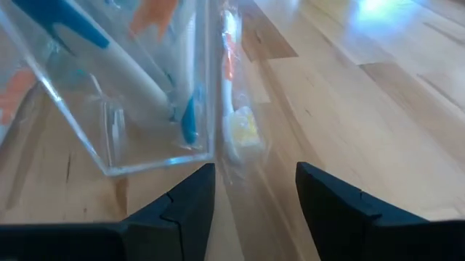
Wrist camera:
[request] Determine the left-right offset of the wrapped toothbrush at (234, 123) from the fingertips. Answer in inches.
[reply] Best guess: 0.5 inches left.
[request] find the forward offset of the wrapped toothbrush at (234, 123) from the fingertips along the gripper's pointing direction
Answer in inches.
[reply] Something like 1.3 inches.
